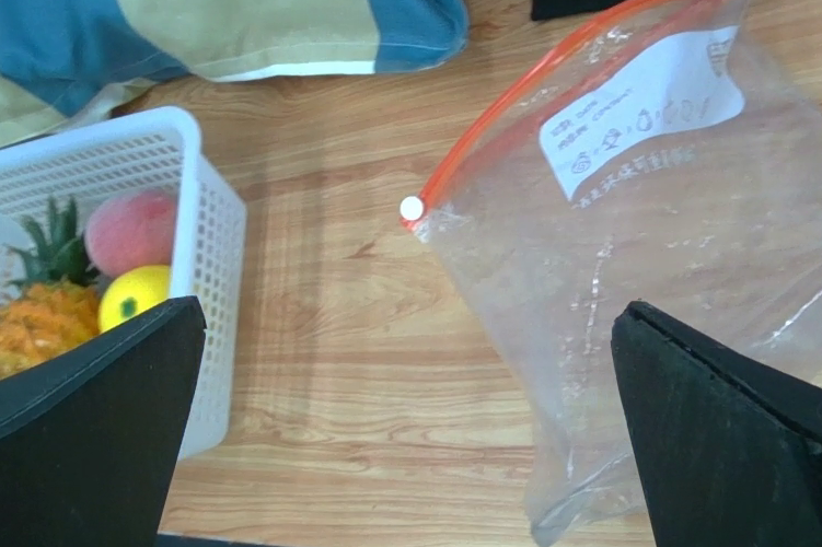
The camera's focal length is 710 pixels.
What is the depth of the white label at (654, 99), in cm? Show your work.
Actual size ~ 10.5 cm
Edge pixels: (546, 155), (725, 64)
Size in pixels = sqrt((725 - 546)**2 + (155 - 64)**2) = 201 px
Distance from the camera = focal length * actual size / size in pixels = 710 * 10.5 / 201 = 37.1 cm
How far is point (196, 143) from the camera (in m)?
0.480
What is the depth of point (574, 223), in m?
0.444
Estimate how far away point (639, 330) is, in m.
0.132
